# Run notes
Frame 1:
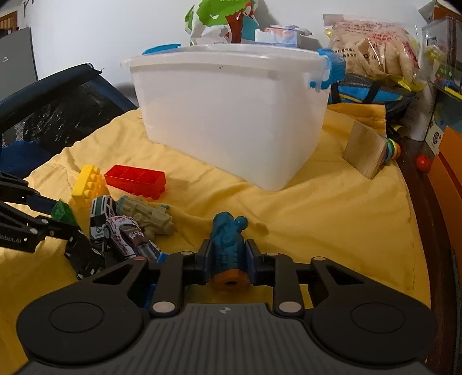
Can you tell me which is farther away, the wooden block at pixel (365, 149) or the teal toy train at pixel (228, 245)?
The wooden block
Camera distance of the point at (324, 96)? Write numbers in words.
Nine inches
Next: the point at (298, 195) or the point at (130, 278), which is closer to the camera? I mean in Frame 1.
The point at (130, 278)
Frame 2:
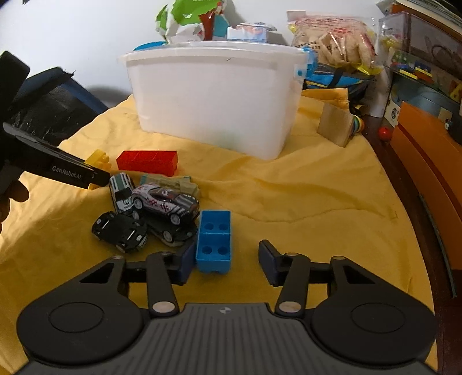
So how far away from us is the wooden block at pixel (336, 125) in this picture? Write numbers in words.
Twelve inches
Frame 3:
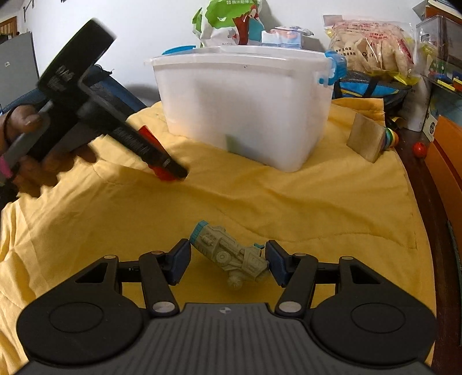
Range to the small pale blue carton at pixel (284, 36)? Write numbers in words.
Sixteen inches
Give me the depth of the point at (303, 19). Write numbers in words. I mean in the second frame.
Seventeen inches
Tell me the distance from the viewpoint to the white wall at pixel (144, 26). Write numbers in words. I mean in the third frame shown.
Twenty-seven inches
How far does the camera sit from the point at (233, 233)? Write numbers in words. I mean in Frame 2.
Seven inches
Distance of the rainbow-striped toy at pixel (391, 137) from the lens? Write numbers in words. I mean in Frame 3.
Eleven inches
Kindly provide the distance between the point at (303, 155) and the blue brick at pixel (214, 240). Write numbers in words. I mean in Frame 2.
Eight inches
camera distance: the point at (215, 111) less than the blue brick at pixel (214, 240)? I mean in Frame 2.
No
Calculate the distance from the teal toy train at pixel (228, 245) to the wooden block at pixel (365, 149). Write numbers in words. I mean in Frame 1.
Nine inches
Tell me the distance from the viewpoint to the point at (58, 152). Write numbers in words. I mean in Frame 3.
Five inches
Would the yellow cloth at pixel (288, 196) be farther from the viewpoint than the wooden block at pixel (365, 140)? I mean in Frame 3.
No
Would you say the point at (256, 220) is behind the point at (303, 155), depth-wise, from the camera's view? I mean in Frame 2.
No
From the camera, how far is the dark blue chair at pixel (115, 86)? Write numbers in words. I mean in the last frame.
Twenty-five inches
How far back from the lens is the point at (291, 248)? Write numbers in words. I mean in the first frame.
Six inches
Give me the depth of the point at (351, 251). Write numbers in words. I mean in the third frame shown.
Six inches
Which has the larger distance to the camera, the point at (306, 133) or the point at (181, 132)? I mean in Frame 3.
The point at (181, 132)
